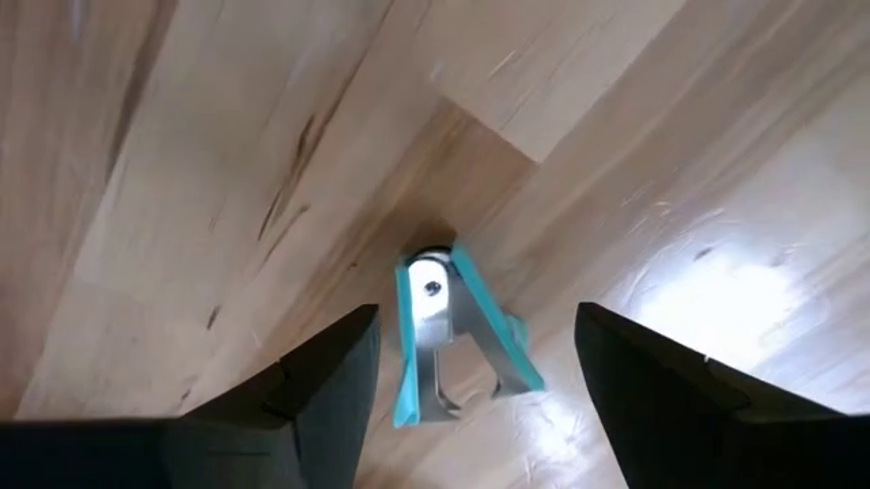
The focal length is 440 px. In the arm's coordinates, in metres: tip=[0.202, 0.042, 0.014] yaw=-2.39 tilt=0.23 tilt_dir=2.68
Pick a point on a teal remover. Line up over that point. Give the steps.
Teal remover: pixel (449, 326)
Where the gripper would land: (476, 288)
Gap right in the image ≈ -0.008 m
Gap up in the image ≈ -0.012 m
Image right, in the arm's axes = (cos(yaw), sin(yaw)) = (cos(-2.39), sin(-2.39)) = (-0.731, -0.683)
Image up, in the arm's axes = (-sin(yaw), cos(yaw)) = (0.683, -0.731)
Move = gap right * image right + gap up * image up = -0.008 * (-0.731, -0.683) + (-0.012) * (0.683, -0.731) = (-0.002, 0.014) m
Target = tip + move = (0.202, 0.042) + (-0.002, 0.014) = (0.200, 0.056) m
Length of the move = sqrt((-0.002)^2 + 0.014^2) = 0.014 m
Lined up to begin with (within 0.02 m)? 0.014 < 0.02, so yes
